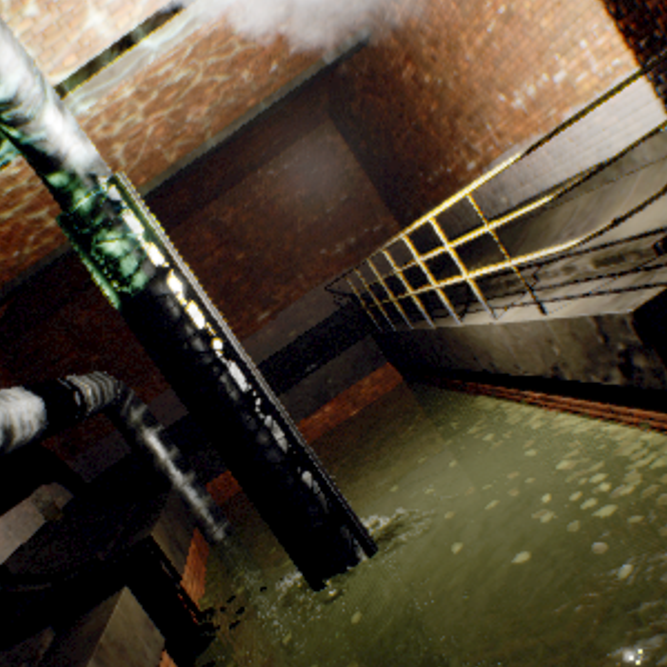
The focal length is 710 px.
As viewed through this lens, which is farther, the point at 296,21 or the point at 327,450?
the point at 327,450

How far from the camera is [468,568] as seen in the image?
14050mm

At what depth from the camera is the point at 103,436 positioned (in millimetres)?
16578

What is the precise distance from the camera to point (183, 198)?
52.2 feet

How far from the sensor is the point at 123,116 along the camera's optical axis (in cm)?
985

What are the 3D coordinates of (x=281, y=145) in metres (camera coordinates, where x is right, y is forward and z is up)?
(-1.30, 16.93, 4.20)

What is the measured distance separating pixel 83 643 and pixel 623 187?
716 centimetres

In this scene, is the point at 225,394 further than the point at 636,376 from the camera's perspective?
Yes

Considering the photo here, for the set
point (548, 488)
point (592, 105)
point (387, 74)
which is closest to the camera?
point (592, 105)

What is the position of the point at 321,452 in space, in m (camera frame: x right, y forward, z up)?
(-0.31, 15.02, -2.57)

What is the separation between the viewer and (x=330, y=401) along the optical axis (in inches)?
593

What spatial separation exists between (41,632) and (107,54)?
571 centimetres

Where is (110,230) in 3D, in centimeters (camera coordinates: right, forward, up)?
(-220, 690, 99)

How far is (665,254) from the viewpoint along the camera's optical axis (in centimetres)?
617

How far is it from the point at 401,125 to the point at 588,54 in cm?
586

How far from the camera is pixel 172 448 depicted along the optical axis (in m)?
11.7

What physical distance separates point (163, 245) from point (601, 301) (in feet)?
12.7

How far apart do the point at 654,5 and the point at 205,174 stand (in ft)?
32.0

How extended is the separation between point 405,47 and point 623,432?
24.7 feet

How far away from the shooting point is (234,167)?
16.3 metres

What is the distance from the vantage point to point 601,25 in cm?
779

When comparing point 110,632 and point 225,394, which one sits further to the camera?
point 225,394

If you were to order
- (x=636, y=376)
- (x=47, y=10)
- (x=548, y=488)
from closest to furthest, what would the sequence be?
(x=636, y=376), (x=47, y=10), (x=548, y=488)
